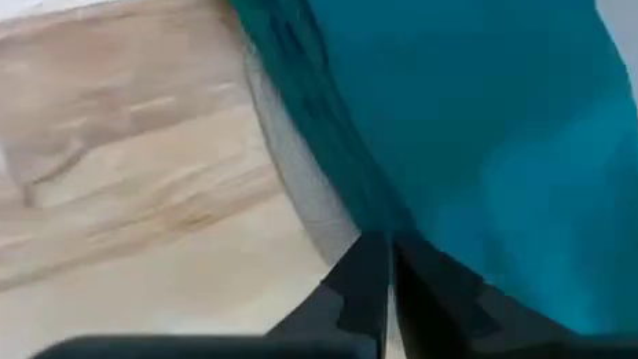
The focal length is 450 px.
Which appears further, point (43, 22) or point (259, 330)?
point (259, 330)

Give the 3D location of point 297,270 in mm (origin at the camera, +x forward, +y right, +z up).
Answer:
(136, -6, -27)

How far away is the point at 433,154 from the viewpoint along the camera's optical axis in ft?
0.443

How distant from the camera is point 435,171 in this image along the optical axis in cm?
13.6

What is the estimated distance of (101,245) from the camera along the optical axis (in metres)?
0.119

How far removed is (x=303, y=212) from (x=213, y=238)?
0.027 meters

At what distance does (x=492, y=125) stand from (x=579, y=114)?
37 mm

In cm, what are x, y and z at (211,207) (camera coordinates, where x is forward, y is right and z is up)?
(12.7, -3.0, -0.8)

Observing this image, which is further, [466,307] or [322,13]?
[322,13]

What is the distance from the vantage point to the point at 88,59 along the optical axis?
0.114 meters

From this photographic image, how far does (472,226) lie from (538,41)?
0.066m

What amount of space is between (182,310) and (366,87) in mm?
81

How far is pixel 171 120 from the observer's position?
12.1 cm

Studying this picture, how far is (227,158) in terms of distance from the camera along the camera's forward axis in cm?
12.7

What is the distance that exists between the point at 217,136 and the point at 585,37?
130 millimetres

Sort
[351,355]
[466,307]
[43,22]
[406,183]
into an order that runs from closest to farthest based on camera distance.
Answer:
1. [351,355]
2. [466,307]
3. [43,22]
4. [406,183]

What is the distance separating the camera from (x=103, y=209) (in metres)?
0.119

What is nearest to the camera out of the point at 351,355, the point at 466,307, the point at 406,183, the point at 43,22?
the point at 351,355

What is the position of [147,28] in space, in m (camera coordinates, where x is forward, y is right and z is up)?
(0.118, -0.044, 0.039)

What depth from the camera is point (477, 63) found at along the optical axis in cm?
13.8

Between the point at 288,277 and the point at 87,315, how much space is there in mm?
53

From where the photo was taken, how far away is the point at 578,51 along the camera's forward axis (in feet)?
0.488
